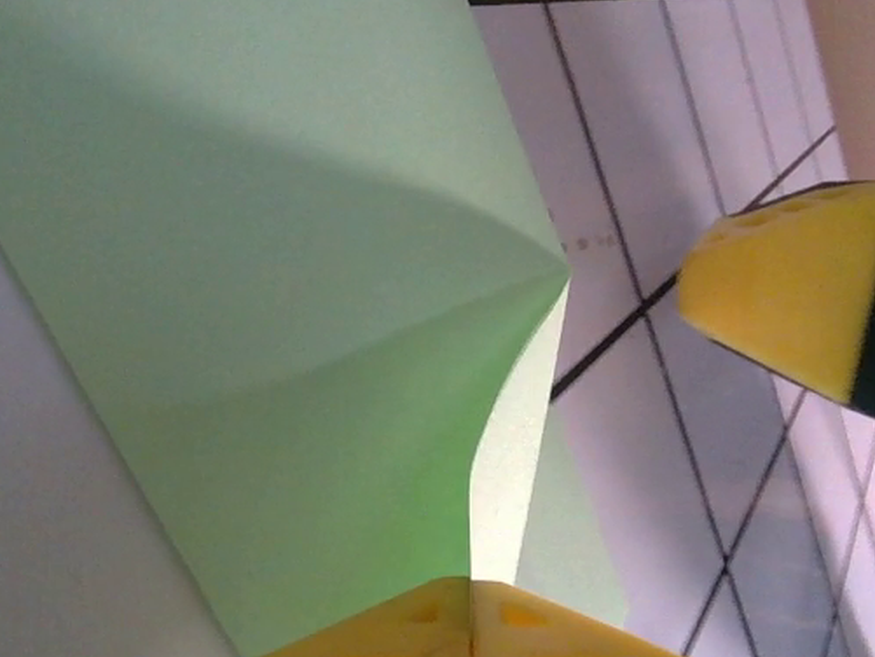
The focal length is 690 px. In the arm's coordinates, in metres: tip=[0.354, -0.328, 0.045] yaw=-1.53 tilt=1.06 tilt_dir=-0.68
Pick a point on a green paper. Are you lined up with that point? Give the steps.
Green paper: at (247, 257)
Spot straight below the gripper: (306, 603)
Gap right in the picture ≈ -0.017 m
Gap up in the picture ≈ 0.056 m
Picture right, in the arm's axes = (cos(yaw), sin(yaw)) = (cos(-1.53), sin(-1.53)) = (0.041, -0.999)
Picture up, in the arm's axes = (-sin(yaw), cos(yaw)) = (0.999, 0.041)
Move = gap right × picture right + gap up × picture up = -0.017 × (0.041, -0.999) + 0.056 × (0.999, 0.041) = (0.055, 0.019) m
Goal = tip + move = (0.354, -0.328) + (0.055, 0.019) = (0.409, -0.309) m
Distance to move = √(0.055² + 0.019²) = 0.058 m
Lined up (within 0.02 m)? 0.058 ≥ 0.02, so no
